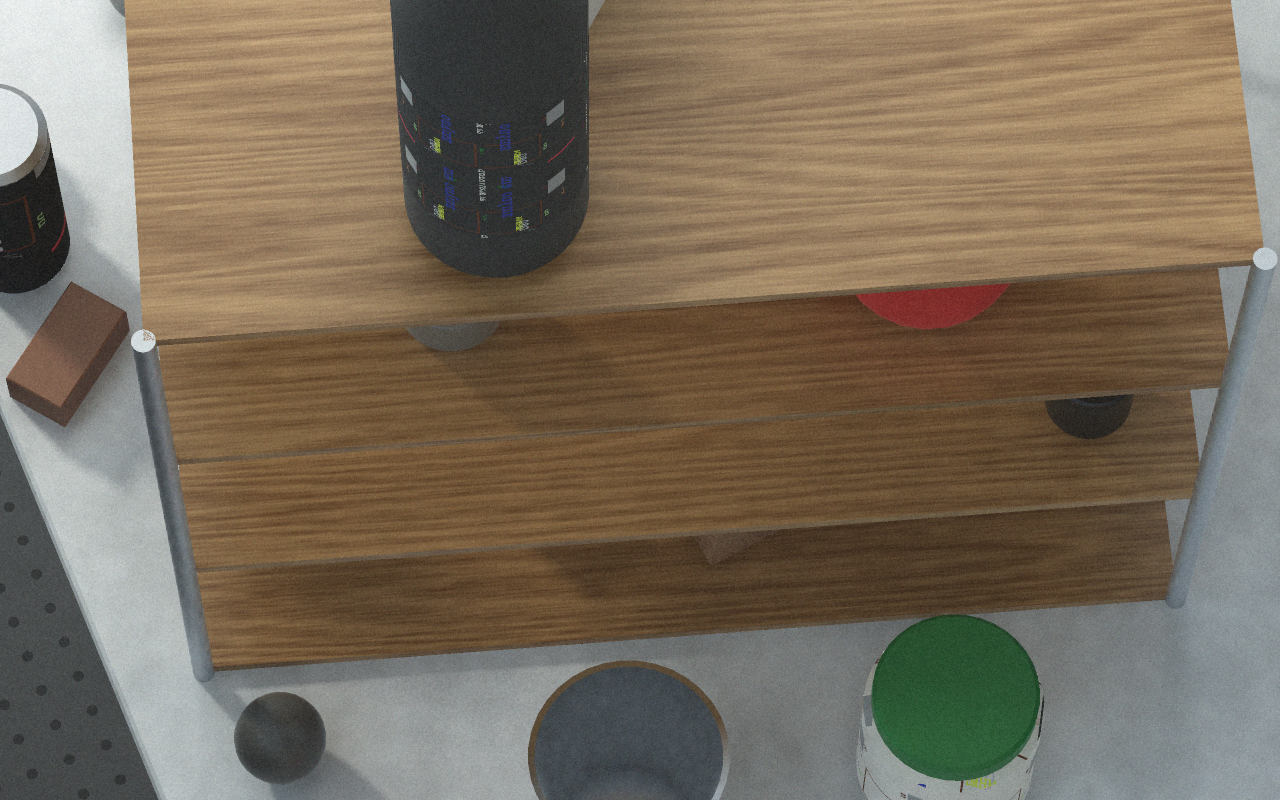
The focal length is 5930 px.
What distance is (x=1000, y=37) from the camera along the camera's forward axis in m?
2.47

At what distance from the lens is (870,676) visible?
106.28 inches

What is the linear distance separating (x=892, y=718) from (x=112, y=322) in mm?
436

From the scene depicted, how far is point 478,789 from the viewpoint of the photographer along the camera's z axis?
9.079 feet

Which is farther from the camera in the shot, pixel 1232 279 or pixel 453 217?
pixel 1232 279

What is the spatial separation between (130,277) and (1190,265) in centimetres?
64.0

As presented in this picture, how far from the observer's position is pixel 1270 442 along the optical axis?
2.84 meters

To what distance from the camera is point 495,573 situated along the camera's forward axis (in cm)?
280.1

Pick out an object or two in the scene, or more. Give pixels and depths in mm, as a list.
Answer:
- jar (950, 715): 2673 mm

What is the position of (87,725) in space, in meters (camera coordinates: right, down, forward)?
(-0.350, 0.206, 3.760)

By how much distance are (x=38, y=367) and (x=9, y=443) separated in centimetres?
102.2

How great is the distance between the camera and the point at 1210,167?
2445 millimetres

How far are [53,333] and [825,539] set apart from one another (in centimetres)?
38.0

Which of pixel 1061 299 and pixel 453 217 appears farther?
pixel 1061 299

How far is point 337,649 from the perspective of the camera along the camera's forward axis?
109.69 inches

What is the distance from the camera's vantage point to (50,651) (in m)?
3.78

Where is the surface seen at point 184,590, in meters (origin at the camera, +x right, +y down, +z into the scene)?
(-0.205, 0.086, 2.671)

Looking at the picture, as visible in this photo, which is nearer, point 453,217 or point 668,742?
point 453,217
